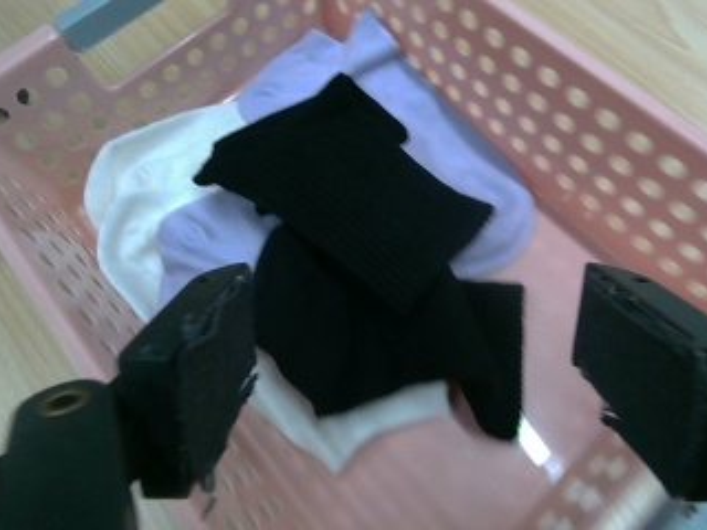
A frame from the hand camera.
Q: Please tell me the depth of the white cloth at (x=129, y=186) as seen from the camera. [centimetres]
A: 25.7
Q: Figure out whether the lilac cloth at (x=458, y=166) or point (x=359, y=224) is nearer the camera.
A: point (x=359, y=224)
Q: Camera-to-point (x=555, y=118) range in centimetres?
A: 20.7
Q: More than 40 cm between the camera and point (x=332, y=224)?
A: No.
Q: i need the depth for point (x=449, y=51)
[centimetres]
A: 23.4
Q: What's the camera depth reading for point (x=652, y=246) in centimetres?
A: 20.9
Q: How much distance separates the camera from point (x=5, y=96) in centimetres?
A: 21.0
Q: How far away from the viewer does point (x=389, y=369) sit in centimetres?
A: 19.9
